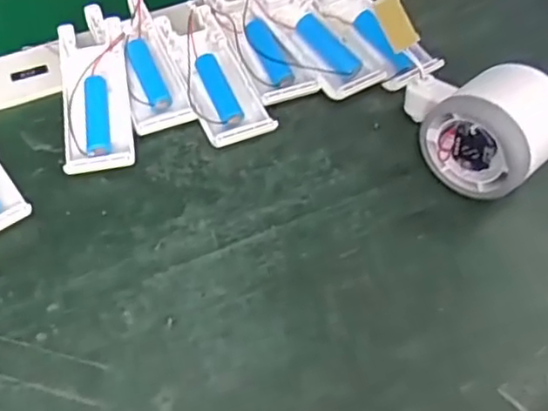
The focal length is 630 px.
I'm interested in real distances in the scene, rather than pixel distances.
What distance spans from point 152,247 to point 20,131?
111 millimetres

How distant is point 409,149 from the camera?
38.9cm

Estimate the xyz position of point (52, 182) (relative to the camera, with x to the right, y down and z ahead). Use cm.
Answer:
(-12.5, -1.3, 34.4)

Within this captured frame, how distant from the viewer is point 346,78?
15.90 inches

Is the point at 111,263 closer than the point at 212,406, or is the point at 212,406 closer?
the point at 212,406

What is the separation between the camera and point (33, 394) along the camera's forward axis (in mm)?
282

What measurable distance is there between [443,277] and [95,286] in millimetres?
183

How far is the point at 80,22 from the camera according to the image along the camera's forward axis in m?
0.400

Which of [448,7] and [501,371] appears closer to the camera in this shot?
[501,371]

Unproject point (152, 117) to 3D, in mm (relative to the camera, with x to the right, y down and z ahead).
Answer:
(-72, -52, 371)

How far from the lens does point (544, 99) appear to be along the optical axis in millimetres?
361

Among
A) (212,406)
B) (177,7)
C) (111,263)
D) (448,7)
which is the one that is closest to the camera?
(212,406)

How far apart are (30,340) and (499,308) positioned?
0.240 m

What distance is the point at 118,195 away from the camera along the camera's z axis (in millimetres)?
347

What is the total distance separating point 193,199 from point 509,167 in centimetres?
16.4

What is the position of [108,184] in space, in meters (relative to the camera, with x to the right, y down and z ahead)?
(-0.094, -0.012, 0.349)

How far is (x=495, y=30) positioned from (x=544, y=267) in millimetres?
188

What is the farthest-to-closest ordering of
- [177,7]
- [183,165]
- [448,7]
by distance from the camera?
[448,7]
[177,7]
[183,165]

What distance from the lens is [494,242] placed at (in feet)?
1.194

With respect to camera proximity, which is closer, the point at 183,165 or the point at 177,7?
the point at 183,165

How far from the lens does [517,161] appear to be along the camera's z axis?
0.343 m

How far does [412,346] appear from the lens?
1.073 feet

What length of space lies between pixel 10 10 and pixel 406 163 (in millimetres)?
279
